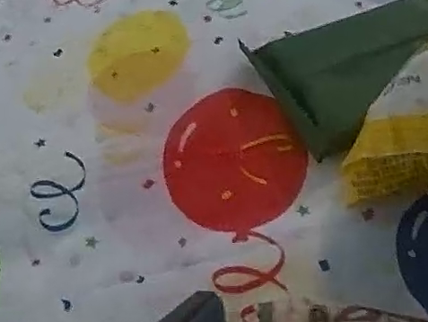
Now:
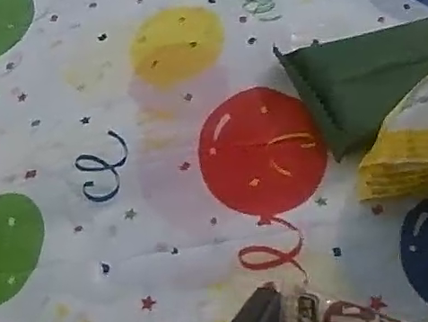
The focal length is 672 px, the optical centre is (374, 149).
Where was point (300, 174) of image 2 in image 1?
[277, 181]
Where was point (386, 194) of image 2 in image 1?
[374, 194]
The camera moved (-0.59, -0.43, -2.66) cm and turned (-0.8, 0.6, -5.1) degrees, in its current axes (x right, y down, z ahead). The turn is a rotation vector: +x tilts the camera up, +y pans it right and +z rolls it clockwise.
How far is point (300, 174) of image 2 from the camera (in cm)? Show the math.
In image 1: (277, 181)
Lens distortion: small
Corrected for the turn = (277, 181) rotated by (0.8, -0.6, 5.1) degrees = (268, 163)
Disparity in x = 268 − 300 = -32 px
Pixels from centre = 268 − 374 = -106 px
Depth = (focal length × move right − pixels from centre × move ahead) / disparity = (672 × (-0.59) − (-106) × (-2.66)) / (-32) = (-396.48 − 281.96) / (-32) = -678.44 / (-32) = 21.2 cm
